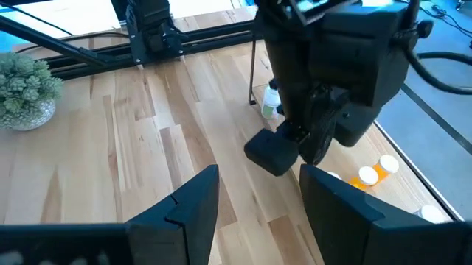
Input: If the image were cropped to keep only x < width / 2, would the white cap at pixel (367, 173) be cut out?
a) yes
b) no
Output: a
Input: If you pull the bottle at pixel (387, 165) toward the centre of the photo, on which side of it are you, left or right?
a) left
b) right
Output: a
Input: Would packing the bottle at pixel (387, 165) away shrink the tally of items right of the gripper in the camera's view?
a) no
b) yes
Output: b
